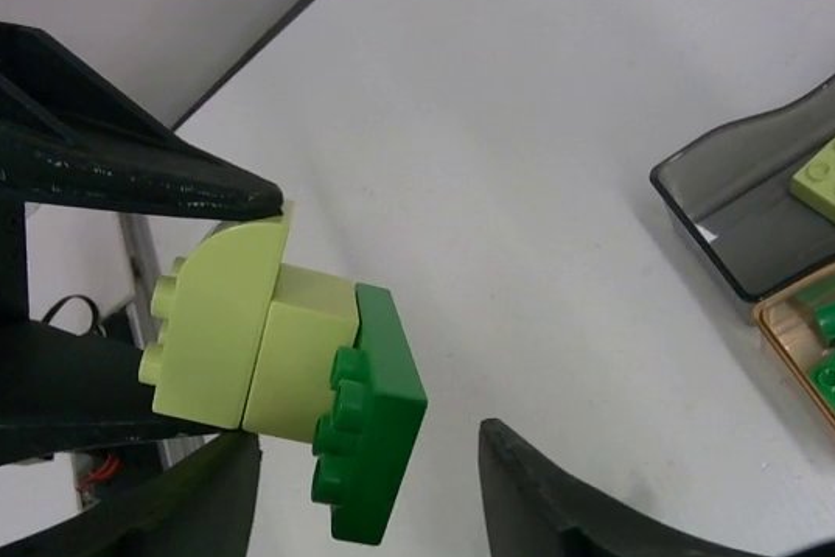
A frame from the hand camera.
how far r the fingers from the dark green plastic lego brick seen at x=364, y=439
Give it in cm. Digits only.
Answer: 3.8
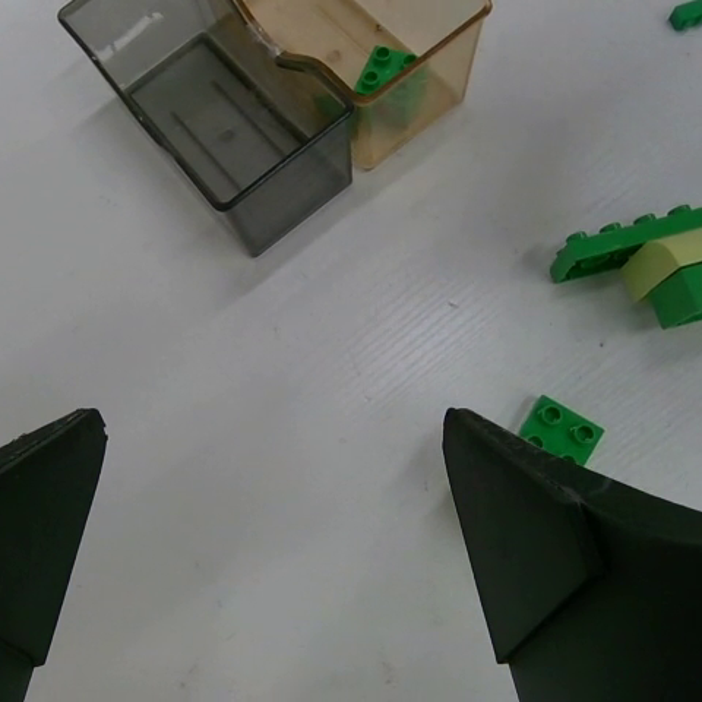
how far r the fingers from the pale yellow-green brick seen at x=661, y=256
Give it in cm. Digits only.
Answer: 20.1
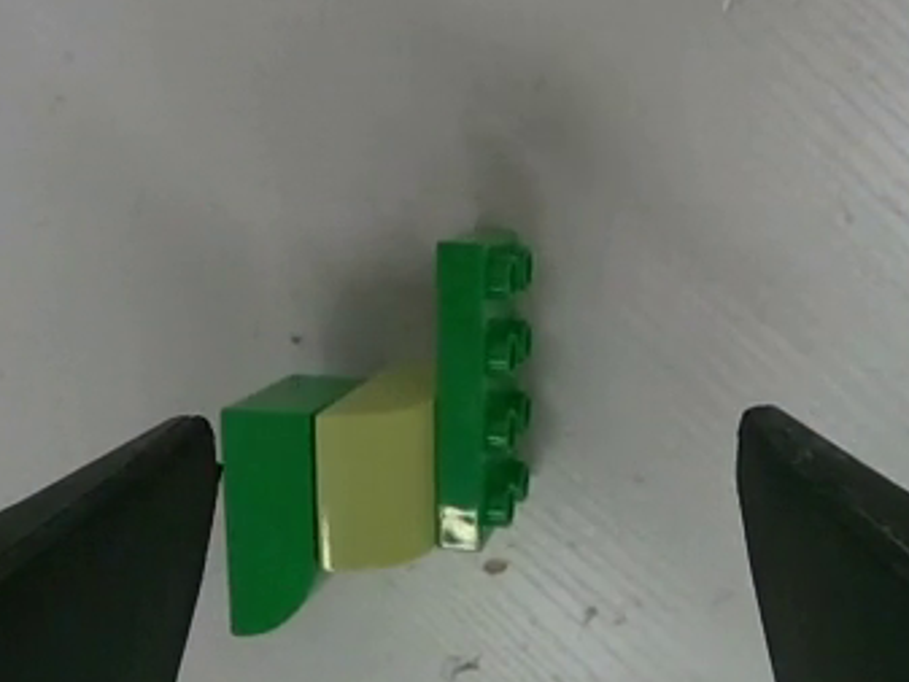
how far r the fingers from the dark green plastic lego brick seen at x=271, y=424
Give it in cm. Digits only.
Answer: 7.0
